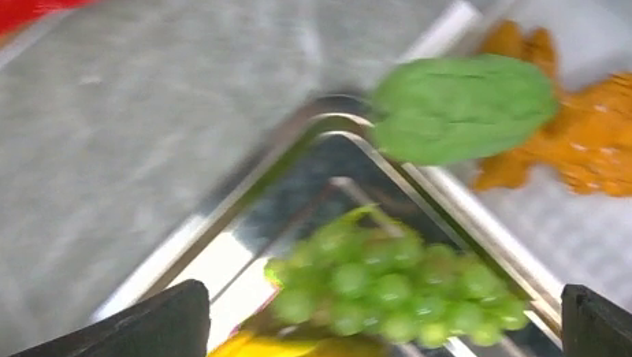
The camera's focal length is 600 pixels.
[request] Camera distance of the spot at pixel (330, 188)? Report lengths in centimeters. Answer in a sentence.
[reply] The distance between the lens and the spot at pixel (330, 188) is 35.3 cm.
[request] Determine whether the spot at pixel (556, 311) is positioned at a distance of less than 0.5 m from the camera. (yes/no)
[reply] Yes.
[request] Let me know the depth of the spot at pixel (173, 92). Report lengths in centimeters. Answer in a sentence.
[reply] The camera sees the spot at pixel (173, 92) at a depth of 36.7 cm.
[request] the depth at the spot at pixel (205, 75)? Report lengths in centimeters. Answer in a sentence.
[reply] Seen from the camera, the spot at pixel (205, 75) lies at a depth of 36.4 cm.
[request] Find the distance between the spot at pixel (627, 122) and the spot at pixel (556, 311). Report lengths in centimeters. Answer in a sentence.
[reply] The distance of the spot at pixel (627, 122) from the spot at pixel (556, 311) is about 11.6 cm.
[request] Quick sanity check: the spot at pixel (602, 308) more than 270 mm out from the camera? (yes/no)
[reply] No.
